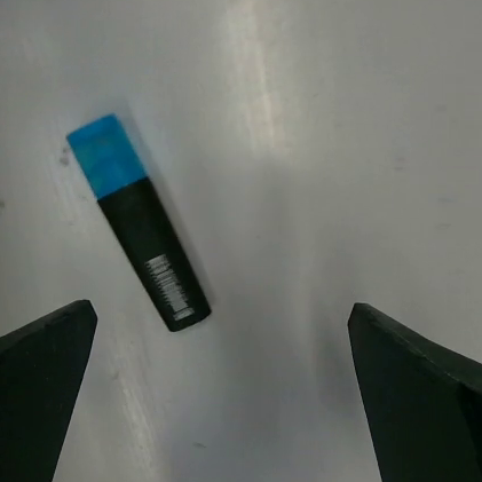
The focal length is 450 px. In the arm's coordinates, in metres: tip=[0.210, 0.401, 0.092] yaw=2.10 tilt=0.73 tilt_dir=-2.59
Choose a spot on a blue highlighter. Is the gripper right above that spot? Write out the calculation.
Blue highlighter: at (140, 242)
Going straight down, the gripper lands at: (229, 270)
Error right in the picture: about -0.042 m
Error up in the picture: about 0.016 m
Picture right, in the arm's axes = (cos(yaw), sin(yaw)) = (cos(2.10), sin(2.10)) = (-0.505, 0.863)
Picture up, in the arm's axes = (-sin(yaw), cos(yaw)) = (-0.863, -0.505)
Move = error right * picture right + error up * picture up = -0.042 * (-0.505, 0.863) + 0.016 * (-0.863, -0.505) = (0.007, -0.044) m
New position = tip + move = (0.210, 0.401) + (0.007, -0.044) = (0.217, 0.357) m
Length of the move = sqrt(0.007^2 + (-0.044)^2) = 0.045 m
Lined up (within 0.02 m)? 0.045 >= 0.02, so no
